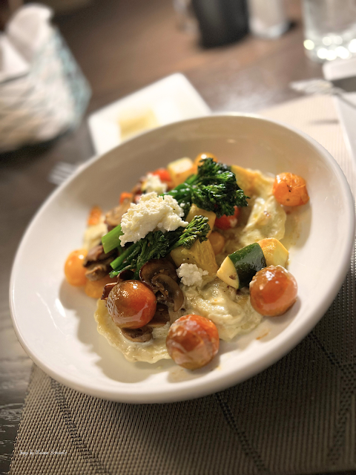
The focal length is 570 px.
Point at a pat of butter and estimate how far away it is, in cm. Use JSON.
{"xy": [136, 122], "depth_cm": 56.7}
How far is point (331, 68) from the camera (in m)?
0.459
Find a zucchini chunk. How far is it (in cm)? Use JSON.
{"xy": [242, 266], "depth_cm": 34.6}
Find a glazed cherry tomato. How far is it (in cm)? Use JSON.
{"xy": [192, 341], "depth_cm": 31.8}
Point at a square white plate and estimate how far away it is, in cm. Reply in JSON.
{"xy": [145, 99], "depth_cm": 60.1}
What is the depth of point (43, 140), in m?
0.657
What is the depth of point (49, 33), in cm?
64.2
